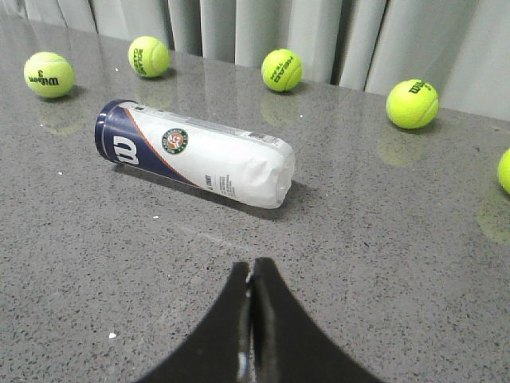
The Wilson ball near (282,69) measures 6.4 cm across.
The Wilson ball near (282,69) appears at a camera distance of 62.3 cm.
